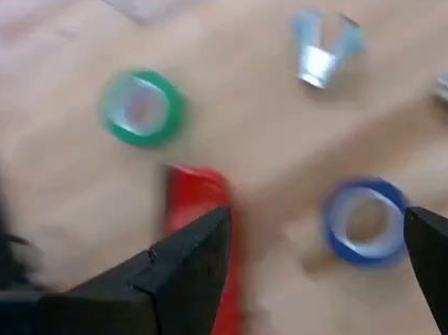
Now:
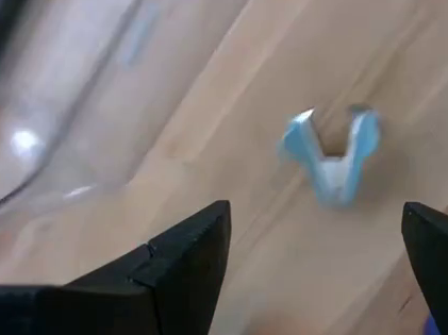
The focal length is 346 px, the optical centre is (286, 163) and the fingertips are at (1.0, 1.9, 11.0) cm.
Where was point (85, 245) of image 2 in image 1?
[95, 64]
